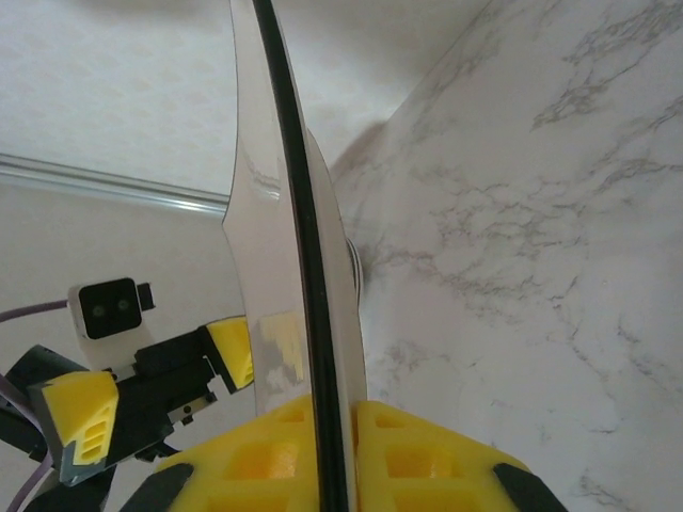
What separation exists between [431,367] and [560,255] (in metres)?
0.186

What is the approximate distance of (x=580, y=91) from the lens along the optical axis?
0.313 m

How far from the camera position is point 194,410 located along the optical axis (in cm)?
32.4

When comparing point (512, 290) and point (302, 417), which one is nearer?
point (302, 417)

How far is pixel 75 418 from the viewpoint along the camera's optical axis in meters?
0.220

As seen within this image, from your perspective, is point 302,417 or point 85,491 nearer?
point 302,417

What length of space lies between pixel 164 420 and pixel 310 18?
41.2 centimetres

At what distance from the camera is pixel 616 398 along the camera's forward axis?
0.259 metres

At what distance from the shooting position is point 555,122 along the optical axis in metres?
0.330

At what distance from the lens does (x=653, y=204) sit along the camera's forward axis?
0.831 ft

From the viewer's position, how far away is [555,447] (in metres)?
0.293

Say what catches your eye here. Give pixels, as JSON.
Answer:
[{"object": "plate", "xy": [291, 214]}]

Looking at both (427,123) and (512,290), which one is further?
(427,123)

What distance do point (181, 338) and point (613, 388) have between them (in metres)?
0.298

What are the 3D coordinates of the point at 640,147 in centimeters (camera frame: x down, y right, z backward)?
(-7.1, 19.1, -26.5)

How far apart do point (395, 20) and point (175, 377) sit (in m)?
0.414

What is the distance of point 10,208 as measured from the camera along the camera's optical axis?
71.8cm

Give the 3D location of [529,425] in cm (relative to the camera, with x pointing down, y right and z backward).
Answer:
(12.5, 14.3, -31.5)
